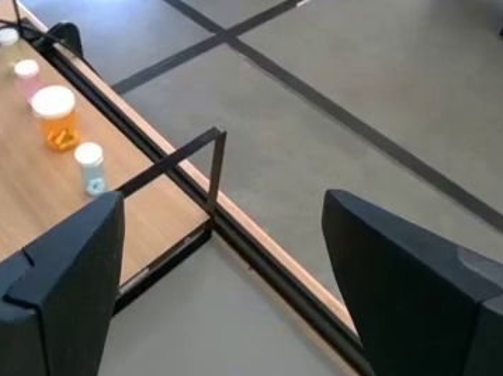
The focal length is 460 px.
how far forward must the claw go to be level with the white cap at 55,98
Roughly is fine. Say it as you would aloud.
Fifteen inches.

How far to the left or right of where the gripper is pointing is the white cap at 55,98? Roughly is fine. Say it as you would aloud.
Six inches to the left.

